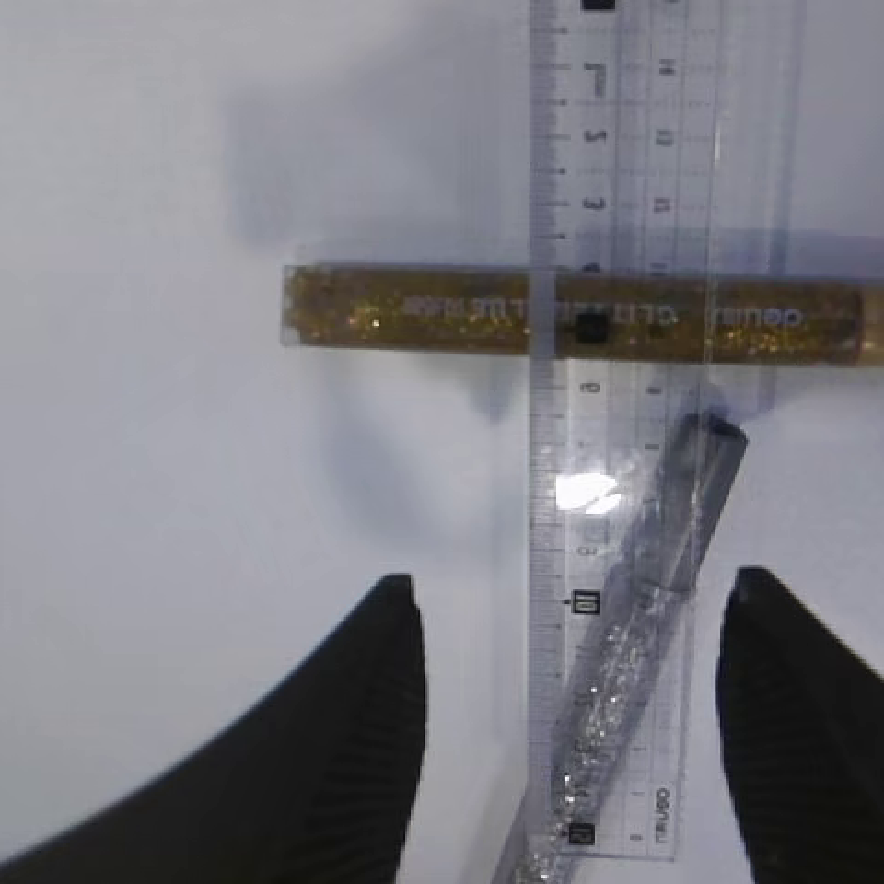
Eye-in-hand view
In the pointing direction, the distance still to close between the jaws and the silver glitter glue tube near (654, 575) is 36 mm.
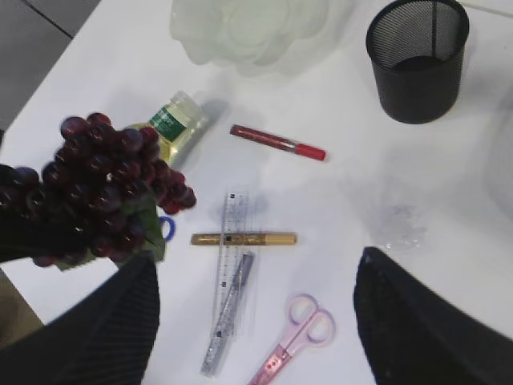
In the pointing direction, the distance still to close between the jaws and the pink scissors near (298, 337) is 192 mm.
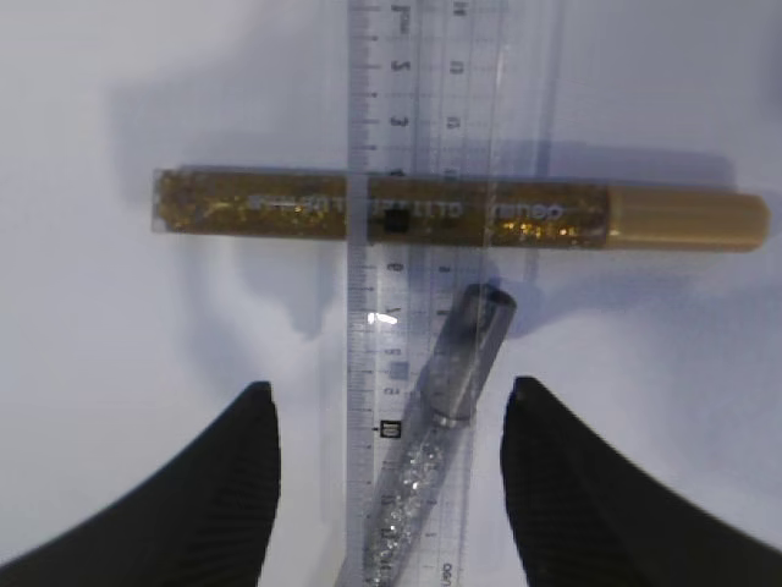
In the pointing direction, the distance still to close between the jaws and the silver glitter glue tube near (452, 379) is 17 mm.
